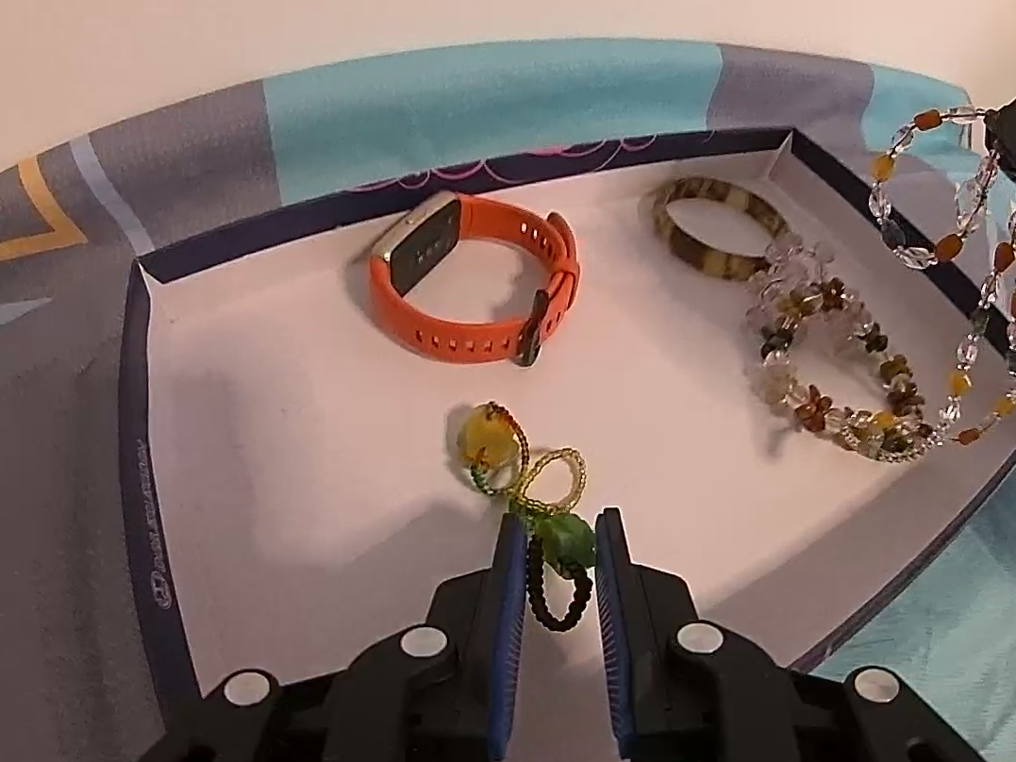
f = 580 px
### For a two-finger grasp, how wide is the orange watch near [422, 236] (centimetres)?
6.4

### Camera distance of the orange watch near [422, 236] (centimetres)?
18.2

